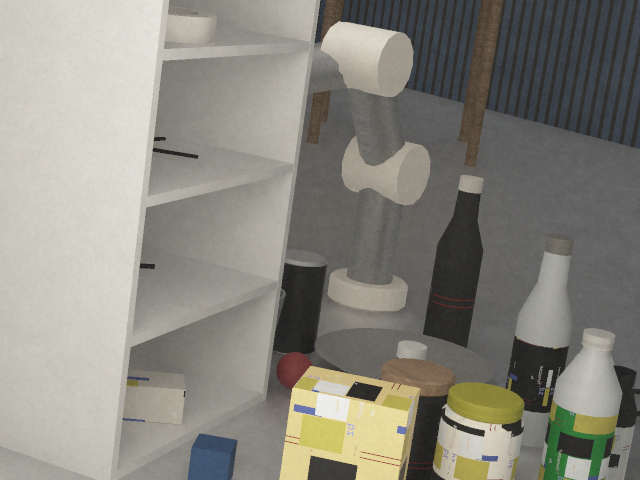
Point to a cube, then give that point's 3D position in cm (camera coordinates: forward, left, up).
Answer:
(212, 458), at (128.2, 10.0, -20.3)

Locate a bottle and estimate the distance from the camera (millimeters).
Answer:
(583,414), 1306 millimeters

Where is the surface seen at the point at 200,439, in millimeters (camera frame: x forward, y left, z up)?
(1303, 113, -189)

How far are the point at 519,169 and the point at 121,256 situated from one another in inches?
87.51

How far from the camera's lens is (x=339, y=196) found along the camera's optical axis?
271.3 centimetres

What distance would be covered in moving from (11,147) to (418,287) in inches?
38.22

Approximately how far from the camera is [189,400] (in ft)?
4.845

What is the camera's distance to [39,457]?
129.8 cm

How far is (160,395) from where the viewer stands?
1.394 m

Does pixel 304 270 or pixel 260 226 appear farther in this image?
pixel 304 270

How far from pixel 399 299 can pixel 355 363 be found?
0.277 m

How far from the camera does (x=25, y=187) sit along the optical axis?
1258 millimetres

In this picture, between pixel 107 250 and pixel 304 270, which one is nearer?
pixel 107 250

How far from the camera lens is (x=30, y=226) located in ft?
4.140

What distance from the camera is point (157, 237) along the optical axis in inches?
61.37

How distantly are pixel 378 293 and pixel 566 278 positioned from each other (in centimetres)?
48.2

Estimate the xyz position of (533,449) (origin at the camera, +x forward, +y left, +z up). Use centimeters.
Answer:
(150.5, -23.3, -22.9)

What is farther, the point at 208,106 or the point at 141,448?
the point at 208,106

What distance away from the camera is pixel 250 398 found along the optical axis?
1509 millimetres
